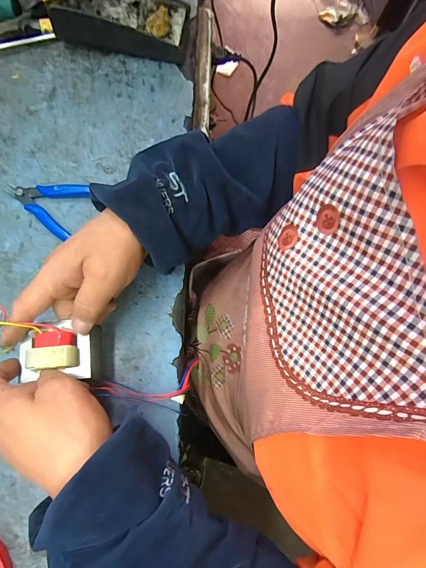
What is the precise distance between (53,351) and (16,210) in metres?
0.203

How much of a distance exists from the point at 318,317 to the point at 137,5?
0.481 meters

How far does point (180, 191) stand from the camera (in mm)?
303

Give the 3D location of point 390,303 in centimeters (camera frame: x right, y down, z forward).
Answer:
(8.8, 1.2, 16.3)

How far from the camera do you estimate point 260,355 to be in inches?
9.19

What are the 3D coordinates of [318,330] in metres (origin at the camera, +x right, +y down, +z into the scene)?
(0.065, 0.032, 0.196)

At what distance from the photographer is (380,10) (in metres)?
1.608

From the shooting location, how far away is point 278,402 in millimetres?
211

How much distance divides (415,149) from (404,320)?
98 millimetres

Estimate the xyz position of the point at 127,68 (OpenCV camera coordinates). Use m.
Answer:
(-0.115, -0.272, 0.448)

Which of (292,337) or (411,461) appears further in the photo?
(292,337)

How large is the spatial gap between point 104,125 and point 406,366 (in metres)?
0.421

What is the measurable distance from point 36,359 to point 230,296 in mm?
209

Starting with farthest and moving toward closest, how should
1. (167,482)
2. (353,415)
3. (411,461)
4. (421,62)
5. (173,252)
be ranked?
1. (173,252)
2. (421,62)
3. (167,482)
4. (353,415)
5. (411,461)

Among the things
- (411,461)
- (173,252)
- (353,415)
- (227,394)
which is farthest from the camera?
(227,394)

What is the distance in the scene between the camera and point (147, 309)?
1.106 feet

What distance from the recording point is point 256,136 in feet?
1.126

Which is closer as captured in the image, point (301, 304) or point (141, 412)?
point (301, 304)

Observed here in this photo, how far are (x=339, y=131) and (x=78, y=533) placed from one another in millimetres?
387

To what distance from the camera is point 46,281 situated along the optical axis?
254 mm

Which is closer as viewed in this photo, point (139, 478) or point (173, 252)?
point (139, 478)

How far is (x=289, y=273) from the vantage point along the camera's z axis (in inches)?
8.45

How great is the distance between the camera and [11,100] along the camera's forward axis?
42.0 centimetres
